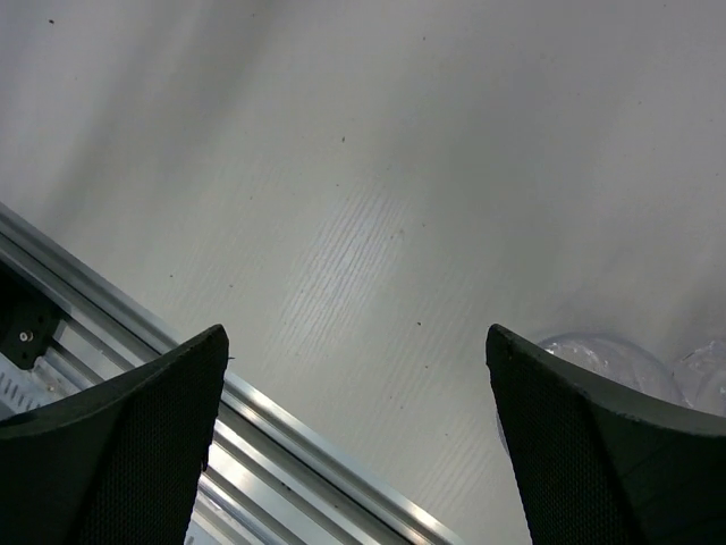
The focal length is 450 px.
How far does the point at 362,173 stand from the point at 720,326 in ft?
0.818

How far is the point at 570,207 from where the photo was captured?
0.289 m

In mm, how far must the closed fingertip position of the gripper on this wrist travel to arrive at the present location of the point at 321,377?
201

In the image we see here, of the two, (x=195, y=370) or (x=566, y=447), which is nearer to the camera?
(x=566, y=447)

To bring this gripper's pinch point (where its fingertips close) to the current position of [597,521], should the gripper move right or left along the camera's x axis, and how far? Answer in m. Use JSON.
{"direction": "right", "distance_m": 0.045}

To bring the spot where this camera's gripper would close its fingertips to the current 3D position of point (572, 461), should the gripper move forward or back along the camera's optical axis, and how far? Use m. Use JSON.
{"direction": "back", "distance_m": 0.060}

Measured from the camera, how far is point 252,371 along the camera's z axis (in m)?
0.357

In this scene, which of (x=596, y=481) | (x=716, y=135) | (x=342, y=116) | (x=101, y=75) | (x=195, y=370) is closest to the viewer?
(x=596, y=481)

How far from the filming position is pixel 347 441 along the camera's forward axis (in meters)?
0.335

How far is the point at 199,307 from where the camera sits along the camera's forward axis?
371 mm

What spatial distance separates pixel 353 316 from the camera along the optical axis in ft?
1.089

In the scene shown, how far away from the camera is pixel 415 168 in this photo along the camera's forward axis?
31.8 cm

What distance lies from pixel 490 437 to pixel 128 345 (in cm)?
31.3

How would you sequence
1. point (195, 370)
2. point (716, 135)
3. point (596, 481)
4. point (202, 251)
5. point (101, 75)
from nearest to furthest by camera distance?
point (596, 481) < point (195, 370) < point (716, 135) < point (202, 251) < point (101, 75)

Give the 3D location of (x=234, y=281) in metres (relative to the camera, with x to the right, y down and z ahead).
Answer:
(-0.103, 0.006, 0.361)

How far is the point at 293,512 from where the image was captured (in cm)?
34.7

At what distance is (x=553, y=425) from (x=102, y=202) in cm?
42.1

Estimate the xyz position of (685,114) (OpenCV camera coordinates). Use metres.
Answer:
(0.200, -0.098, 0.270)

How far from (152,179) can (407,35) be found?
242mm

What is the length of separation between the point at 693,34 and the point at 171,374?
0.342m

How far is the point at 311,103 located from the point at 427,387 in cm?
23.0

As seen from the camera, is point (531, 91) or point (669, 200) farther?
point (531, 91)

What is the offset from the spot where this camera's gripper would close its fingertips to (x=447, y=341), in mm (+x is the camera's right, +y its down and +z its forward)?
(63, 27, 163)

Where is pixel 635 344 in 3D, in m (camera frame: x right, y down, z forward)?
(0.174, 0.045, 0.278)

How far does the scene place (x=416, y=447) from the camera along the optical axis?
1.048 ft

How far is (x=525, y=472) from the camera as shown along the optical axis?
0.371 ft

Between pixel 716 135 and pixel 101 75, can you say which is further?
pixel 101 75
